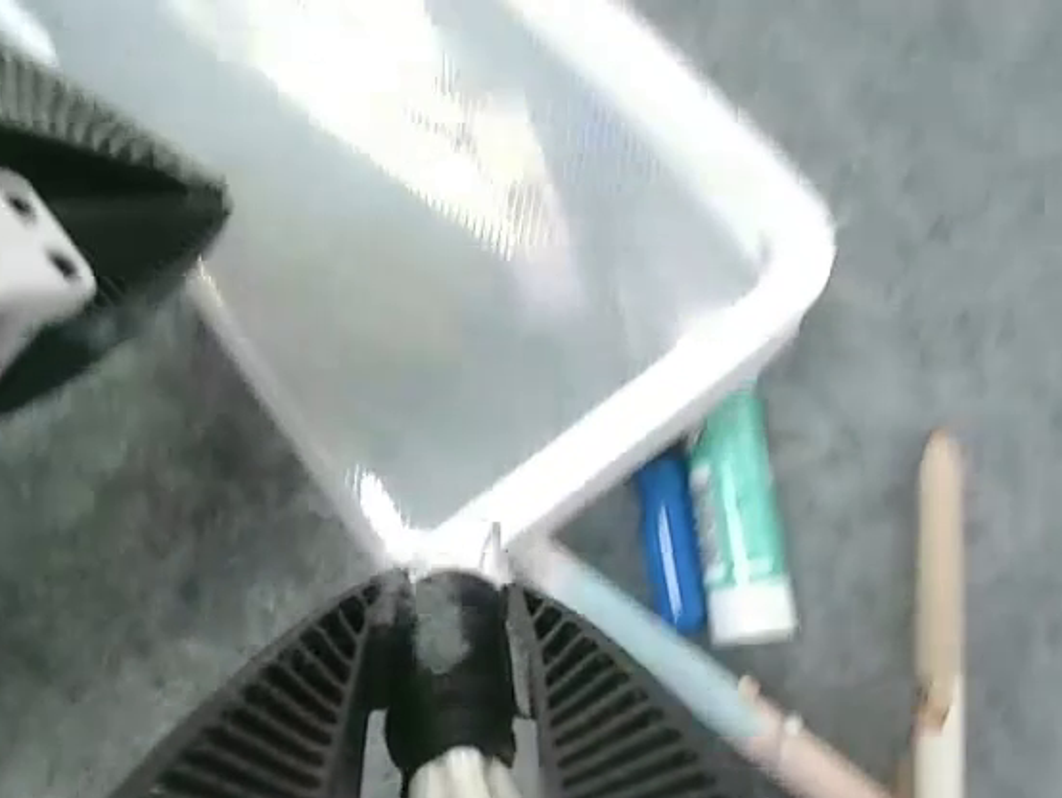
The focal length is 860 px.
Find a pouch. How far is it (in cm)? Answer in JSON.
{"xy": [646, 252], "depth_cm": 23.3}
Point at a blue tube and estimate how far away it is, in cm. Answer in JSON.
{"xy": [666, 543], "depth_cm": 21.7}
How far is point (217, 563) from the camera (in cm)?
21.8
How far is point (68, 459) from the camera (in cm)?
22.2
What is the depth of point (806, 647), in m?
0.22
